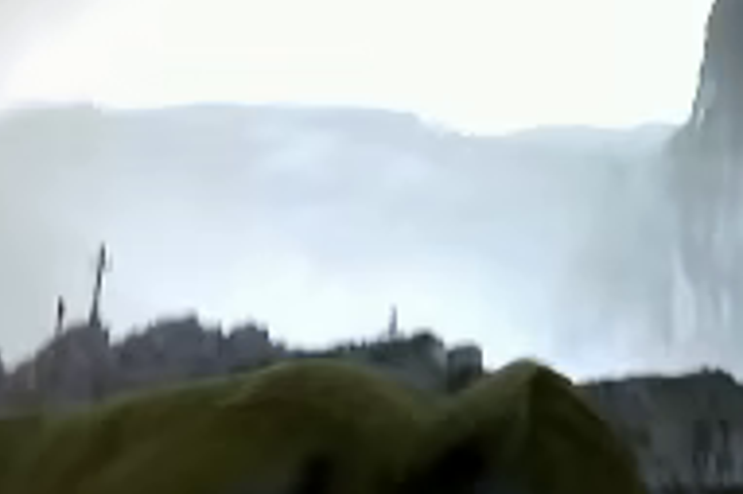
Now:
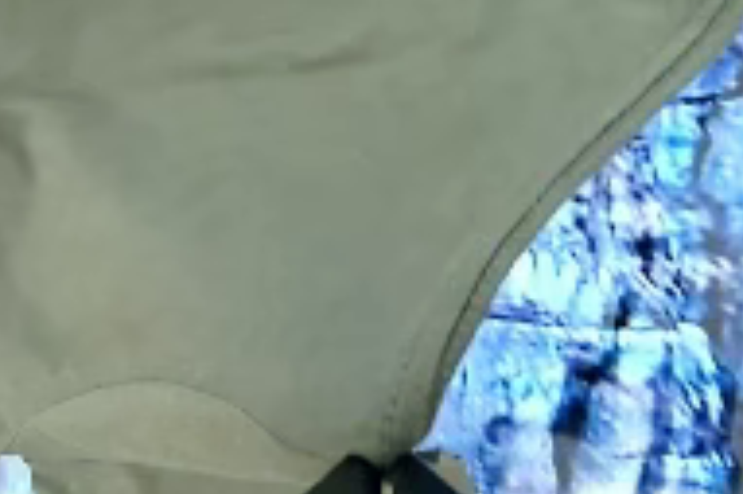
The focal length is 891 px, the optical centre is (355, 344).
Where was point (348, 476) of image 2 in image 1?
on the gripper
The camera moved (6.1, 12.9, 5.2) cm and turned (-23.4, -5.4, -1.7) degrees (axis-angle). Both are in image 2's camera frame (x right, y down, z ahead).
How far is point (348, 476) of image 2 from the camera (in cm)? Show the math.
In image 1: it moves with the camera, so can't triangulate
Depth: about 14.8 cm
